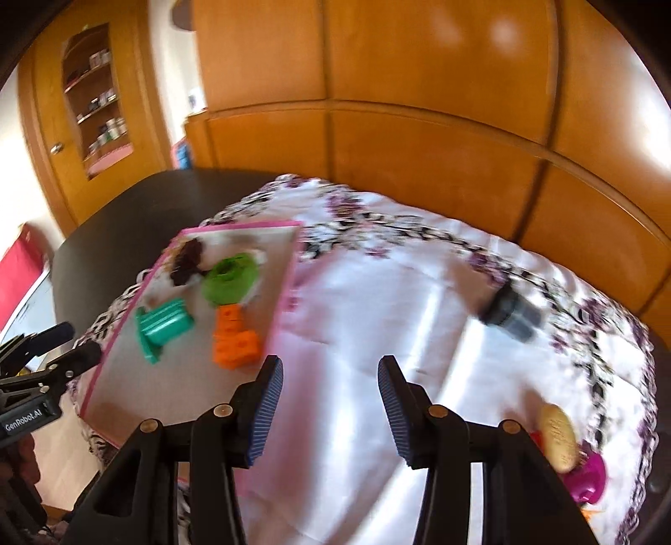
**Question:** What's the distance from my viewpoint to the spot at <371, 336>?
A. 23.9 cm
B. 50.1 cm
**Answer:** A

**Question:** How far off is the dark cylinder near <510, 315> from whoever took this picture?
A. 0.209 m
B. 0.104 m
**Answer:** A

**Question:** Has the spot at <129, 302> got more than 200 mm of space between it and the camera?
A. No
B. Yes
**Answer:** B

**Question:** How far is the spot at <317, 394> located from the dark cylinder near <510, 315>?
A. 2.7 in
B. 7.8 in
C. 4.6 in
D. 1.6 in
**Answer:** B

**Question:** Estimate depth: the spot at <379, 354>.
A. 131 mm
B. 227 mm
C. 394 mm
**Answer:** B

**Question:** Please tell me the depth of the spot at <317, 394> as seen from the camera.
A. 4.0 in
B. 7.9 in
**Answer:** B

